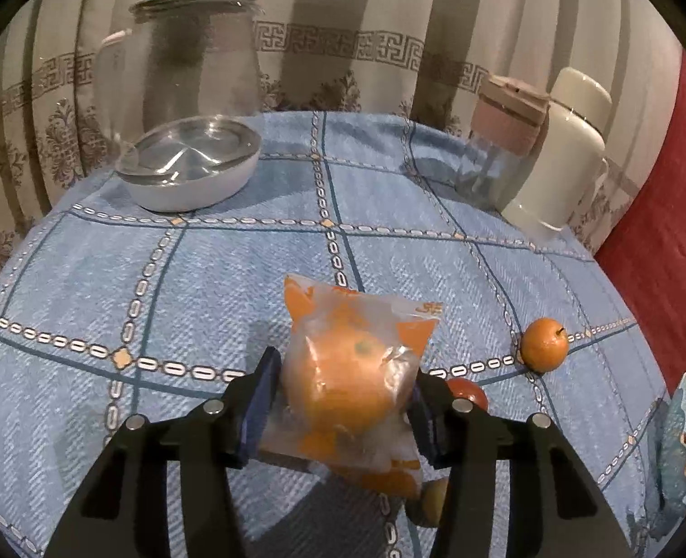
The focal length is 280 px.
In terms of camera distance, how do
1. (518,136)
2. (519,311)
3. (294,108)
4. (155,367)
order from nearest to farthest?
1. (155,367)
2. (519,311)
3. (518,136)
4. (294,108)

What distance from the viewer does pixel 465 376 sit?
15.2 cm

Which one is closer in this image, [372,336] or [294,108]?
[372,336]

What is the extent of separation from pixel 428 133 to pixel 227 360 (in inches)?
15.29

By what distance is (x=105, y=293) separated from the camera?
126mm

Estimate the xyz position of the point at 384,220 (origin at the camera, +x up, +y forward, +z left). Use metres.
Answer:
(0.052, 0.245, -0.037)

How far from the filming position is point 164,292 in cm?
14.3

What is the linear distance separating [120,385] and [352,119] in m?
0.37

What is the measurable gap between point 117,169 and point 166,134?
0.209 ft

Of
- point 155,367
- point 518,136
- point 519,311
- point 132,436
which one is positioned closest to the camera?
point 132,436

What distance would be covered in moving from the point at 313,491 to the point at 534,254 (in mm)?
321

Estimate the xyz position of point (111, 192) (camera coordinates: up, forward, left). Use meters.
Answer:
(0.087, 0.197, 0.232)

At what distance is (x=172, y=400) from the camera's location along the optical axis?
10.4cm

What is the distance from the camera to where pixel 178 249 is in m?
0.17

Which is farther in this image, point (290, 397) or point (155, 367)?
point (155, 367)

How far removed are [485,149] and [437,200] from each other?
0.344 feet

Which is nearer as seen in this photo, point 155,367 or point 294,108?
point 155,367

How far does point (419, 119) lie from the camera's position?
426mm

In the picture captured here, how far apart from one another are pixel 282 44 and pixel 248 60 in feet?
0.24

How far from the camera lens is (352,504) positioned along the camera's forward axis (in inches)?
3.69

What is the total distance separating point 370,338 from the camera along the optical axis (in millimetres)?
93

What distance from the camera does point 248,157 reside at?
225mm

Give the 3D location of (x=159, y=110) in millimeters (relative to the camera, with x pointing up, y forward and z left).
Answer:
(166, 192, 179)
